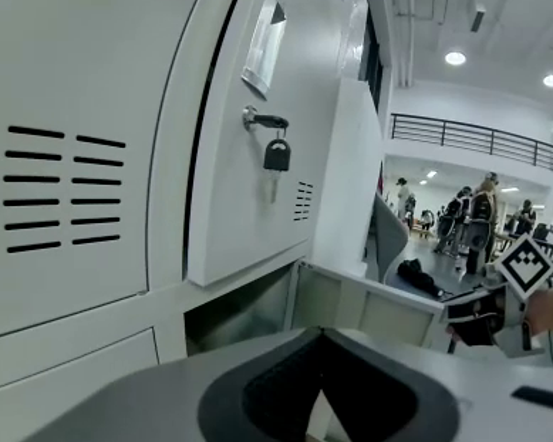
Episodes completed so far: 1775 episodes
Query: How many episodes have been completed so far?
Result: A total of 1775 episodes have been completed so far.
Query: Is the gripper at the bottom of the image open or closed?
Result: The gripper appears to be open.
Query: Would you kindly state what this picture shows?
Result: The picture shows a close view of pale metal lockers, one with keys hanging from its lock, in a large indoor space where people are standing in the background.
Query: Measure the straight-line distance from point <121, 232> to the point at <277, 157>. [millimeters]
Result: around 125 mm
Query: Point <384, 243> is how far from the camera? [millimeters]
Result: around 766 mm
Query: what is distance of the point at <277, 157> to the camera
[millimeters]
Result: around 174 mm
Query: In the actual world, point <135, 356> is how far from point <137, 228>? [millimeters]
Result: around 100 mm
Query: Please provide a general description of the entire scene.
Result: Pale grey metal lockers with ventilation slots fill the left side of the view, and a set of keys hangs from the lock of one door. A lower compartment stands open, and dark gripper parts appear at the bottom edge. In the background, several people stand in a bright, white-walled room beneath an upper level with a dark railing.
